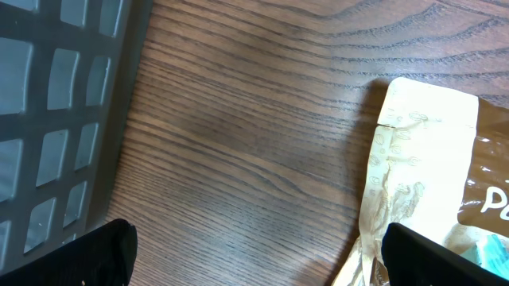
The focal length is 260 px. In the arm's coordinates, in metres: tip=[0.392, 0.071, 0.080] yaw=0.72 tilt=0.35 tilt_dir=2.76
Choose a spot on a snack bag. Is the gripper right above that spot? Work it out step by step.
Snack bag: pixel (437, 187)
Where the gripper would land: (274, 175)
Gap right in the picture ≈ 0.082 m
Gap up in the picture ≈ 0.010 m (measured parallel to the ground, though from here the point appears below the landing spot)
Picture right, in the arm's axes = (cos(yaw), sin(yaw)) = (cos(0.72), sin(0.72)) = (0.752, 0.659)
Picture up, in the arm's axes = (-sin(yaw), cos(yaw)) = (-0.659, 0.752)
Move = gap right × picture right + gap up × picture up = 0.082 × (0.752, 0.659) + 0.010 × (-0.659, 0.752) = (0.055, 0.062) m
New position = tip + move = (0.392, 0.071) + (0.055, 0.062) = (0.447, 0.133) m
Length of the move = √(0.055² + 0.062²) = 0.083 m
Lined up (within 0.02 m)? 0.083 ≥ 0.02, so no
